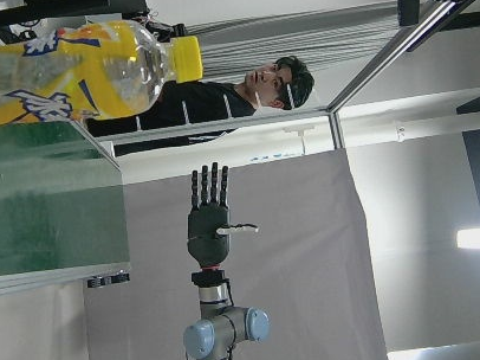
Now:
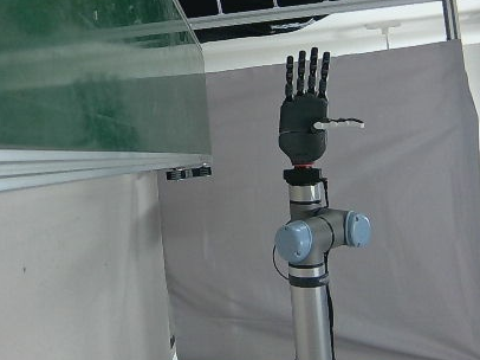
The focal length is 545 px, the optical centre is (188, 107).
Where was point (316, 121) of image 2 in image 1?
[218, 227]
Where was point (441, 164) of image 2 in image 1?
[337, 259]
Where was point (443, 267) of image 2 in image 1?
[346, 356]
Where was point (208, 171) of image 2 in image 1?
[126, 277]
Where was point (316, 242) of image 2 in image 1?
[218, 338]
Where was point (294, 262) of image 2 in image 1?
[200, 358]
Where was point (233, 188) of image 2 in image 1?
[154, 291]
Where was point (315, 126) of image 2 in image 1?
[217, 231]
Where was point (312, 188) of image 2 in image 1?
[218, 289]
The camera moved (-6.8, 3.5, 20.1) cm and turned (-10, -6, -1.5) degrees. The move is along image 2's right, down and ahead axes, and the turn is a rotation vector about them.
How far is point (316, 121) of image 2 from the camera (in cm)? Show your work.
Same point in image 1: (218, 227)
Lens distortion: small
With the camera's turn undone = (218, 227) rotated by (10, 6, 1.5) degrees = (273, 132)
Disparity in x = 273 - 316 = -43 px
Pixels from centre = 273 - 188 = 85 px
Depth = (focal length * move right - pixels from centre * move ahead) / disparity = (545 * (-6.8) - 85 * 20.1) / (-43) = (-3706 - 1708.5) / (-43) = -5414.5 / (-43) = 125.9 cm
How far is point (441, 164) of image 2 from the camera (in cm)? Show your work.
Same point in image 1: (337, 259)
Lens distortion: small
With the camera's turn undone = (337, 259) rotated by (10, 6, 1.5) degrees = (391, 168)
Disparity in x = 391 - 441 = -50 px
Pixels from centre = 391 - 188 = 203 px
Depth = (focal length * move right - pixels from centre * move ahead) / disparity = (545 * (-6.8) - 203 * 20.1) / (-50) = (-3706 - 4080.3) / (-50) = -7786.3 / (-50) = 155.7 cm
